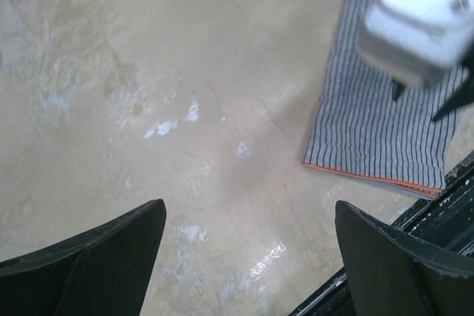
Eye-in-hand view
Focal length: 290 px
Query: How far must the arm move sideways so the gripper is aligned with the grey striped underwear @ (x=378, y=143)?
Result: That's 142 millimetres right.
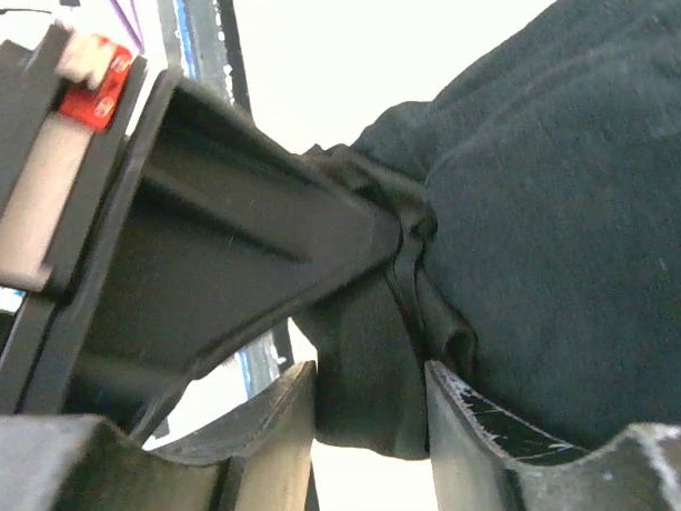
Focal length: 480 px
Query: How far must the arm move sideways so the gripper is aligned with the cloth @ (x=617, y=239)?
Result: That's 49 millimetres right.
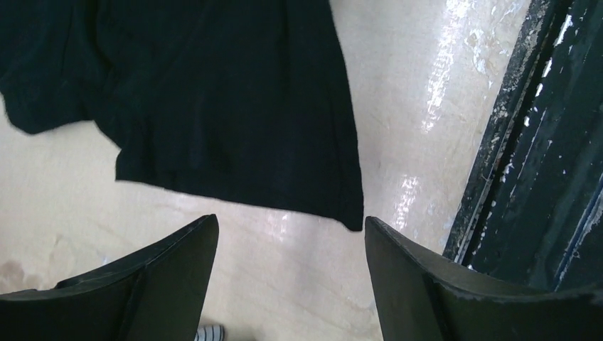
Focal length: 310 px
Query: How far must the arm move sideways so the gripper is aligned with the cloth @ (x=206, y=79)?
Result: That's 59 millimetres left.
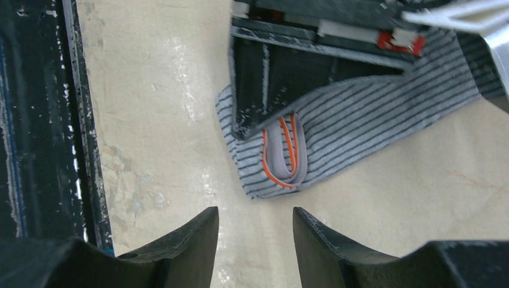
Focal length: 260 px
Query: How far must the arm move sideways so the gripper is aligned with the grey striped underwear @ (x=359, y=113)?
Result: That's 84 millimetres right.
